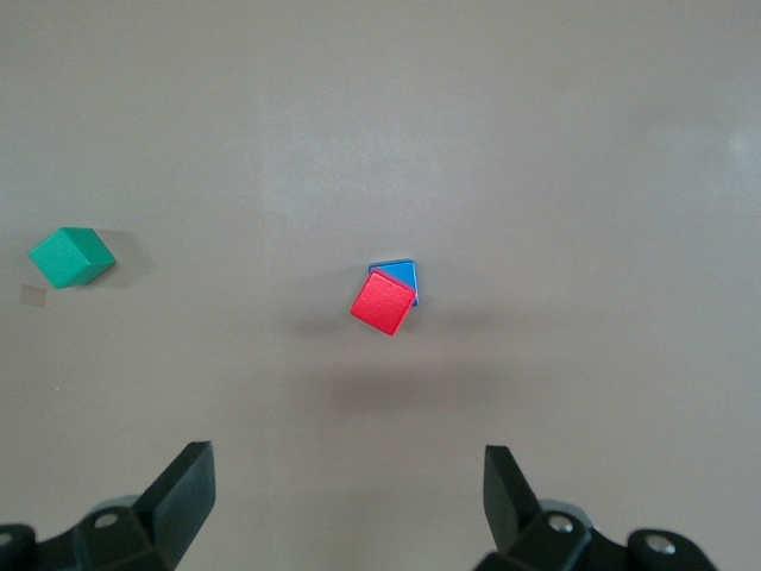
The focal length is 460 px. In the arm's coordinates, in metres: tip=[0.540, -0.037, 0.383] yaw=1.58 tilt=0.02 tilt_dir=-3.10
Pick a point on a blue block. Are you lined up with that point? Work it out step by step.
Blue block: at (402, 270)
Where the gripper would land: (370, 321)
Gap right in the image: about 0.035 m
Gap up in the image: about 0.047 m
Image right, in the arm's axes = (cos(yaw), sin(yaw)) = (cos(1.58), sin(1.58)) = (-0.009, 1.000)
Image up, in the arm's axes = (-sin(yaw), cos(yaw)) = (-1.000, -0.009)
Move = gap right * image right + gap up * image up = 0.035 * (-0.009, 1.000) + 0.047 * (-1.000, -0.009) = (-0.047, 0.035) m
Goal = tip + move = (0.540, -0.037) + (-0.047, 0.035) = (0.493, -0.002) m
Length of the move = sqrt((-0.047)^2 + 0.035^2) = 0.059 m
Lined up (within 0.02 m)? 0.059 >= 0.02, so no
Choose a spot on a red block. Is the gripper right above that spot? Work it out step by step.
Red block: at (384, 302)
Where the gripper would land: (370, 321)
Gap right in the image: about 0.015 m
Gap up in the image: about 0.018 m
Image right, in the arm's axes = (cos(yaw), sin(yaw)) = (cos(1.58), sin(1.58)) = (-0.009, 1.000)
Image up, in the arm's axes = (-sin(yaw), cos(yaw)) = (-1.000, -0.009)
Move = gap right * image right + gap up * image up = 0.015 * (-0.009, 1.000) + 0.018 * (-1.000, -0.009) = (-0.018, 0.015) m
Goal = tip + move = (0.540, -0.037) + (-0.018, 0.015) = (0.522, -0.022) m
Length of the move = sqrt((-0.018)^2 + 0.015^2) = 0.023 m
Lined up (within 0.02 m)? 0.023 >= 0.02, so no
